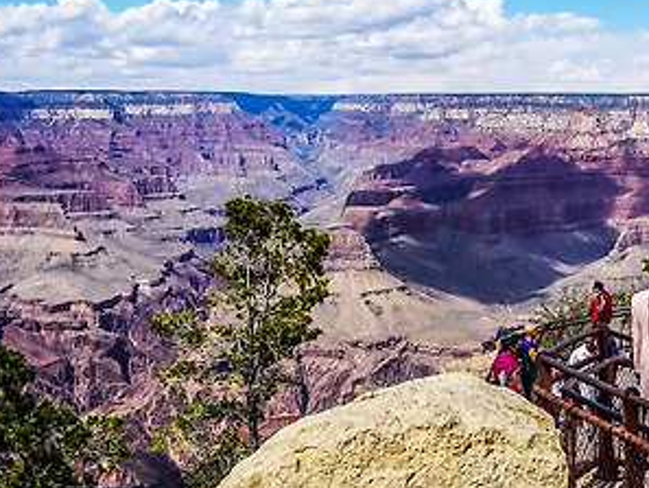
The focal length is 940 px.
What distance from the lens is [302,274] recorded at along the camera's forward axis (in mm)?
23504

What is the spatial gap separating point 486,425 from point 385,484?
0.54m

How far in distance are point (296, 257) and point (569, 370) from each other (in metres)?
18.3

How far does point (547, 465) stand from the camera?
4453 mm

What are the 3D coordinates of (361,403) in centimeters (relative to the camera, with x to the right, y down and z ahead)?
(21, 82, 496)

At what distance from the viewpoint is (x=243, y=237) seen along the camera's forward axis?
923 inches

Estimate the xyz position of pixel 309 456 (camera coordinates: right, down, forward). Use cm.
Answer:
(-5, 99, 453)

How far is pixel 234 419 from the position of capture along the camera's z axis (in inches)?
981

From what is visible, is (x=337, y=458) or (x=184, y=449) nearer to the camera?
(x=337, y=458)

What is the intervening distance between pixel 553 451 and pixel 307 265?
757 inches

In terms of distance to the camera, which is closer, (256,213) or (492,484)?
(492,484)

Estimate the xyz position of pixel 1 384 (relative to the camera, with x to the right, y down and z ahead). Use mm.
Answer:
(-6949, 3038, 22597)

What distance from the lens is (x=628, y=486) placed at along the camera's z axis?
5.97 meters

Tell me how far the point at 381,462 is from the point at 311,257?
19.1 metres

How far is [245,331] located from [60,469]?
501cm

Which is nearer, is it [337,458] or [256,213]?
[337,458]

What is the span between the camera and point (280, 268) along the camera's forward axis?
23848 millimetres

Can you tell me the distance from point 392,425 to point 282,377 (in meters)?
19.7

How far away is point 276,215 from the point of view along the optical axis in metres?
23.6

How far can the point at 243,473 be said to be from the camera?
468 centimetres

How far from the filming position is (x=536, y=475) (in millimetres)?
4412
